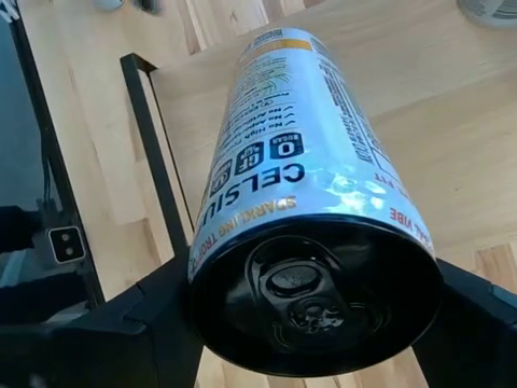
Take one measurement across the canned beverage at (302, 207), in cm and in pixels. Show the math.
Physical size ≈ 5.7 cm
Edge pixels: (188, 269), (389, 161)
Size in the image = √((389 - 188)² + (269 - 161)²) = 228 px
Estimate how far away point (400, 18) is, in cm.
23.7
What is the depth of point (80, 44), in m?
0.452
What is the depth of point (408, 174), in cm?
23.8
